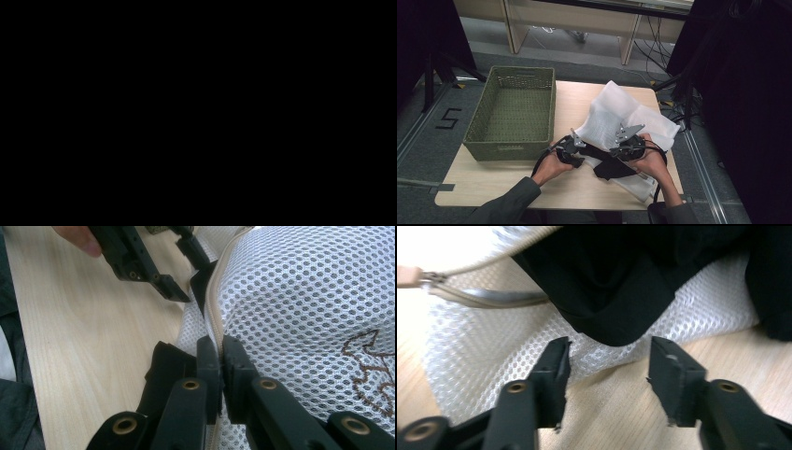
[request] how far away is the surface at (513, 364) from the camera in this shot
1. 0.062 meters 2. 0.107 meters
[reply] 2
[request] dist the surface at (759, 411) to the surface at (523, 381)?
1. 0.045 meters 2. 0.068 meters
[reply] 2
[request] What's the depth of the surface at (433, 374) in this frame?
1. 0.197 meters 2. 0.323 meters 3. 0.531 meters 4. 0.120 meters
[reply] 4
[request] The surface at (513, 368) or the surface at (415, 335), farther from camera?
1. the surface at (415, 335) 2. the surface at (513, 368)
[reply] 1
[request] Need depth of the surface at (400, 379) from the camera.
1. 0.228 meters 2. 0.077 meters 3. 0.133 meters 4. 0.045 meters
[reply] 3
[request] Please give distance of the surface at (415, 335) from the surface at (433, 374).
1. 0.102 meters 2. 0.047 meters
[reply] 2
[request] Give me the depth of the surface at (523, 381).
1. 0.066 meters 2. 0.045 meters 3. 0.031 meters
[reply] 1
